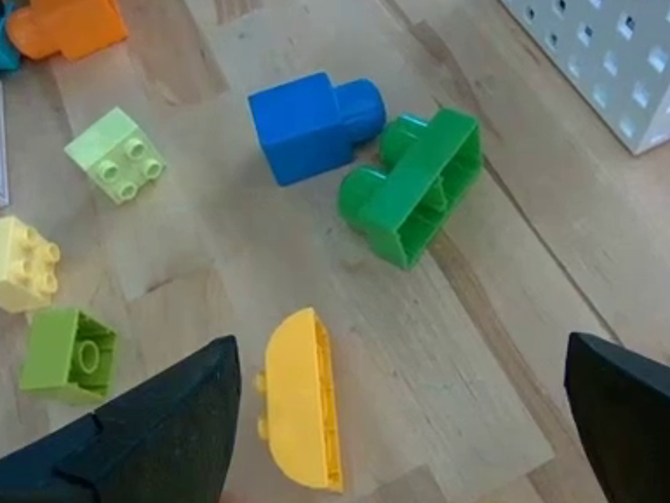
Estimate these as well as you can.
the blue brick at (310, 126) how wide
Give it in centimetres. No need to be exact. Around 6 centimetres, I'd say.
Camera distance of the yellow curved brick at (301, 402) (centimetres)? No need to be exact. It's 20 centimetres away.
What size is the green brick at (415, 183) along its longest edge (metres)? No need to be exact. Probably 0.07 metres.
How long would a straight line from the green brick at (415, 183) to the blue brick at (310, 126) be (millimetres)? Around 56 millimetres.
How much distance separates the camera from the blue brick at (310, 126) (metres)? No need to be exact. Looks like 0.25 metres.
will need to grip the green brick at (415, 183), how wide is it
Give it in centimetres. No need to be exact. Close to 4 centimetres.
